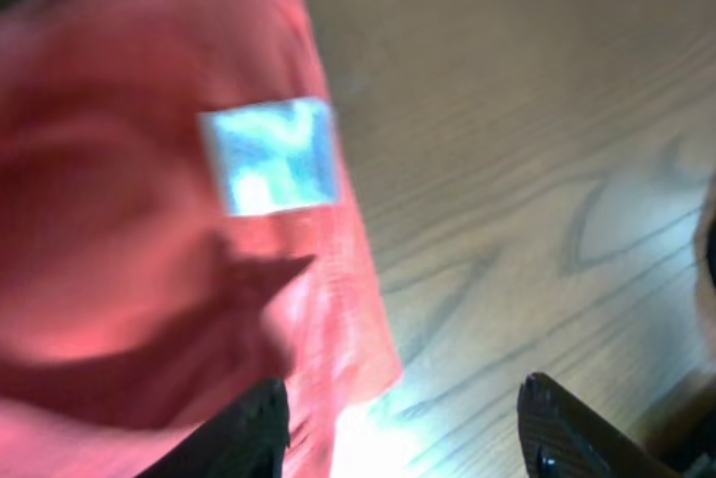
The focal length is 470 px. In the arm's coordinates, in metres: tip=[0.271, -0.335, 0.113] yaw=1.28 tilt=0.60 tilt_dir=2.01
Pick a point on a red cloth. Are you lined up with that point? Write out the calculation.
Red cloth: at (117, 324)
Spot straight below the gripper: (277, 291)
Gap right in the image ≈ -0.060 m
Gap up in the image ≈ -0.009 m
Image right, in the arm's axes = (cos(yaw), sin(yaw)) = (cos(1.28), sin(1.28)) = (0.287, 0.958)
Image up, in the arm's axes = (-sin(yaw), cos(yaw)) = (-0.958, 0.287)
Move = gap right · image right + gap up · image up = -0.060 · (0.287, 0.958) + (-0.009) · (-0.958, 0.287) = (-0.009, -0.060) m
New position = tip + move = (0.271, -0.335) + (-0.009, -0.060) = (0.262, -0.395) m
Length of the move = √((-0.009)² + (-0.060)²) = 0.061 m
Lined up (within 0.02 m)? 0.061 ≥ 0.02, so no
